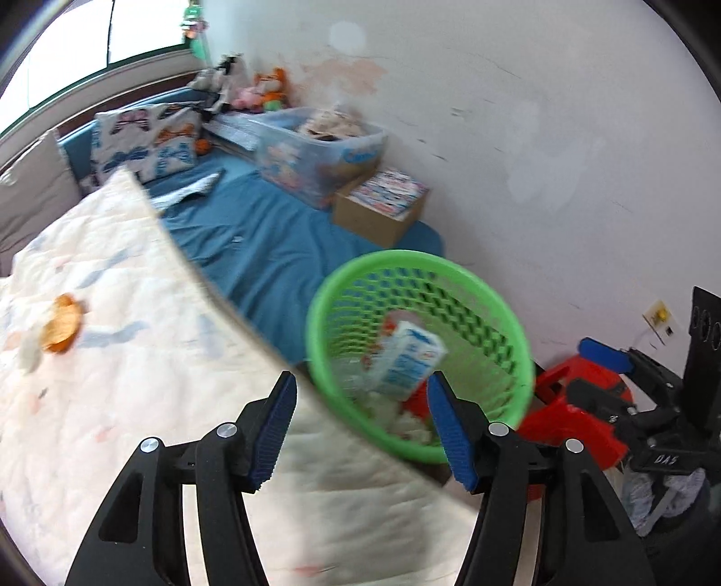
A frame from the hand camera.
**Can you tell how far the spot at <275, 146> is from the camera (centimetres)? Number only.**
79.1

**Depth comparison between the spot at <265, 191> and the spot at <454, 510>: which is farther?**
spot at <265, 191>

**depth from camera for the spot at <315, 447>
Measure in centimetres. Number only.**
17.3

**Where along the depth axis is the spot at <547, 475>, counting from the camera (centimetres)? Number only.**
5.8

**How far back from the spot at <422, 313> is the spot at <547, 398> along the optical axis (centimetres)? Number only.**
41.0

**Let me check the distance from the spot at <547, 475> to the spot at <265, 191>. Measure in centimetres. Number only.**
102.4

